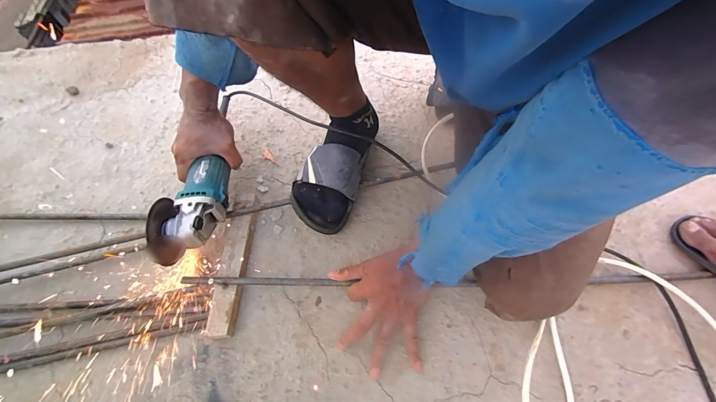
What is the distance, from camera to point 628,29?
149 millimetres

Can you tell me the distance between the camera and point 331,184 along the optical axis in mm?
523

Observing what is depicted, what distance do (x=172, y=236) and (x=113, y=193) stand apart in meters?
0.29

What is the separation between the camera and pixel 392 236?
55.6 centimetres

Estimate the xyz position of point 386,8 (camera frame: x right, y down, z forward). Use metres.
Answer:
(0.029, -0.191, 0.314)

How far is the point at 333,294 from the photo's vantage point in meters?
0.51

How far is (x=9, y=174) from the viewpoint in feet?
2.19

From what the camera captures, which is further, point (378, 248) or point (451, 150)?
point (451, 150)

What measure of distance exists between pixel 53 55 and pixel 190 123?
717 millimetres

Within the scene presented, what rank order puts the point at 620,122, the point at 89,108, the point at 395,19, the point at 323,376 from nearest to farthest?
1. the point at 620,122
2. the point at 395,19
3. the point at 323,376
4. the point at 89,108

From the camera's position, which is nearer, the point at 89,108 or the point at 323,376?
the point at 323,376

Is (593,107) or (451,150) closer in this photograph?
(593,107)

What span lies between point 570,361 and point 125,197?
2.642 ft

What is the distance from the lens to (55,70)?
824 millimetres

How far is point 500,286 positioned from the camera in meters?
0.40

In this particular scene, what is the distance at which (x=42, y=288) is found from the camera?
53.6 cm

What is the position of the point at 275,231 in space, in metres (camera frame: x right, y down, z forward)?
(-0.148, 0.055, 0.566)

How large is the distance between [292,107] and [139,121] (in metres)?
0.35

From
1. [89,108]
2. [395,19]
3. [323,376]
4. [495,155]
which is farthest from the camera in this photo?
[89,108]

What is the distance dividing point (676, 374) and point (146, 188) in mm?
924

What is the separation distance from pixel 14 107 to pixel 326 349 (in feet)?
3.09

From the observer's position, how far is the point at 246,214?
557mm

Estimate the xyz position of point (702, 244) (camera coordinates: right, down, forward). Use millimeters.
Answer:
(537, 68, 493)
